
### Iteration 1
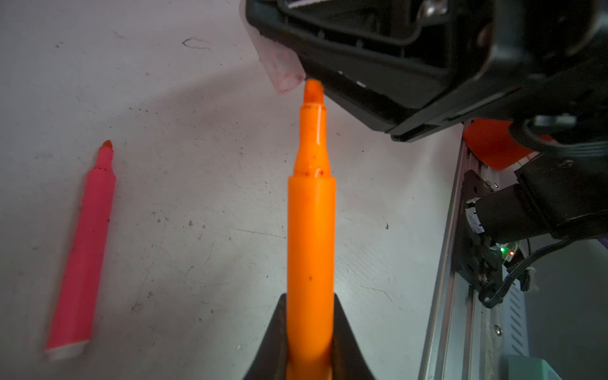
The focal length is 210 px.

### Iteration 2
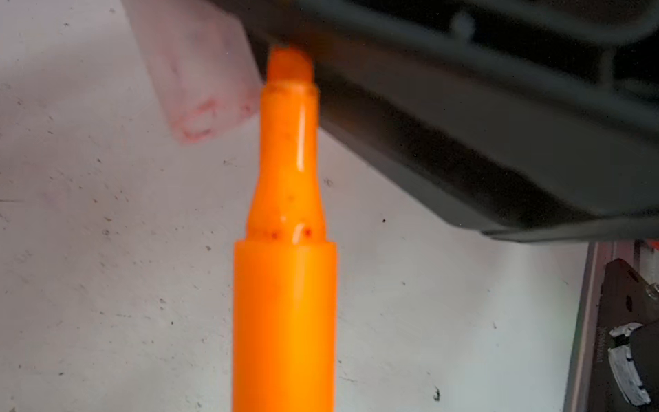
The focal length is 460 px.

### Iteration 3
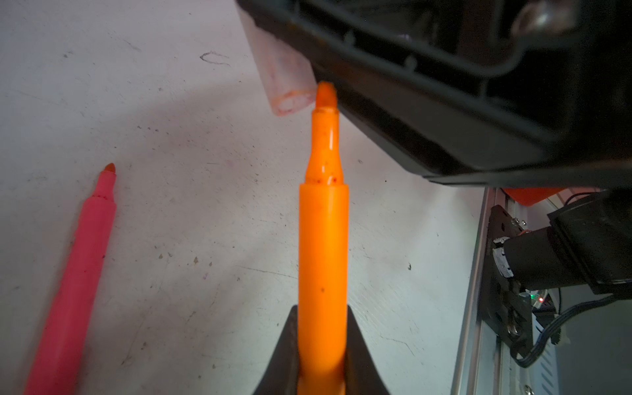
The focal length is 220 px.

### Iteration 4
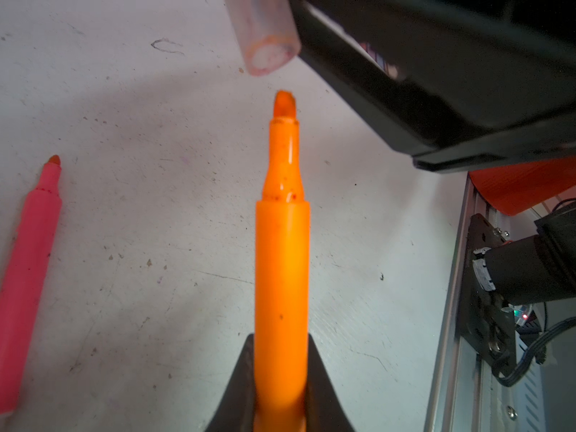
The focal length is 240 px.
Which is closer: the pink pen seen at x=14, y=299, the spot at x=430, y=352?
The pink pen seen at x=14, y=299.
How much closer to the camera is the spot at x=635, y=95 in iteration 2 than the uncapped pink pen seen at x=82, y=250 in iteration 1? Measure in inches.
2.5 in.
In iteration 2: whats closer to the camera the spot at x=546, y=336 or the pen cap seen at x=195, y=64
The pen cap seen at x=195, y=64.
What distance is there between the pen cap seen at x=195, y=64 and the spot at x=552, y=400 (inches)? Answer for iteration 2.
11.3 in.
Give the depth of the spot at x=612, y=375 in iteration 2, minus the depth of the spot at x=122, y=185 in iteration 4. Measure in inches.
5.7 in.
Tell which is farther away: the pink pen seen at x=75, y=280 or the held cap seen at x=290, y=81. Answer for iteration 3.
The pink pen.
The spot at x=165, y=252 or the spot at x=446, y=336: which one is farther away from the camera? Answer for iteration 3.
The spot at x=446, y=336.
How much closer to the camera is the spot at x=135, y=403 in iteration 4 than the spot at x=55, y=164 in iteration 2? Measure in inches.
2.8 in.
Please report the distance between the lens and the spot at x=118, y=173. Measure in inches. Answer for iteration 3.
5.9 in.
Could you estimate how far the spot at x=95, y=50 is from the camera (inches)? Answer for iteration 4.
7.4 in.
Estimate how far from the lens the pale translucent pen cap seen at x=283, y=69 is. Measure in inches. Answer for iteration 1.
3.6 in.
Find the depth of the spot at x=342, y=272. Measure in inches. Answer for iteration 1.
7.6 in.
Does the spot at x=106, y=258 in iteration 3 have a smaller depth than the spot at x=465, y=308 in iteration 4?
Yes.
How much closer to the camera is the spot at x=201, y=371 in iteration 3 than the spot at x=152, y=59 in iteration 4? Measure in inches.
3.4 in.
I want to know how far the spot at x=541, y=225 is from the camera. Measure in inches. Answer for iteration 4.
9.7 in.
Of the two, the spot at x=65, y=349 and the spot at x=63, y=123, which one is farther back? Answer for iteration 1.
The spot at x=63, y=123.
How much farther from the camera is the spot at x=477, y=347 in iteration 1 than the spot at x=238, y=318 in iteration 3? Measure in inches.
2.9 in.
